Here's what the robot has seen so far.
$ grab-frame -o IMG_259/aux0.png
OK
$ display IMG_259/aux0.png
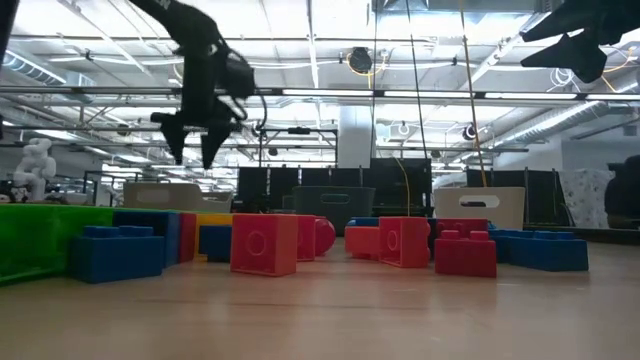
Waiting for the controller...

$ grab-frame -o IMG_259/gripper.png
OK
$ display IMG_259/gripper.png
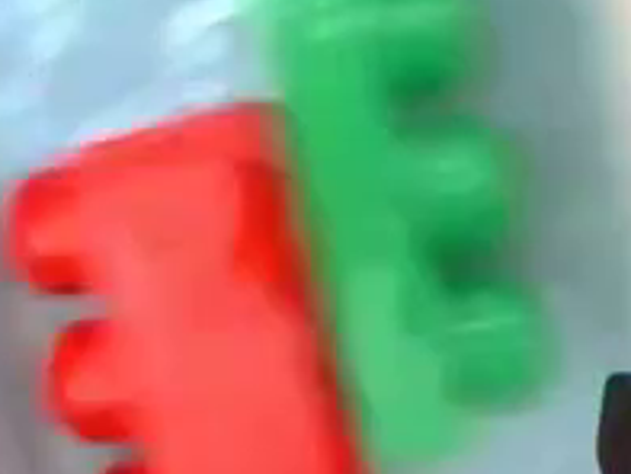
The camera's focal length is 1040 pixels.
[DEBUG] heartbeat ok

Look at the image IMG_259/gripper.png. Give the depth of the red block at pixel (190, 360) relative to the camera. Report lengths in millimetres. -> 202
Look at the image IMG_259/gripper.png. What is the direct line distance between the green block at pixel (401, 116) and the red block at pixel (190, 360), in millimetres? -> 62
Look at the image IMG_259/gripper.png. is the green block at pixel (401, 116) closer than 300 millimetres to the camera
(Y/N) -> Y
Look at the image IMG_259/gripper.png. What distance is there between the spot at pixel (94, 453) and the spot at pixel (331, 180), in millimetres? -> 95
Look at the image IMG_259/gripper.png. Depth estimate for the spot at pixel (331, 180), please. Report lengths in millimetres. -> 186
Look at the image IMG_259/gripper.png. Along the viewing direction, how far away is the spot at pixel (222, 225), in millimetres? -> 200
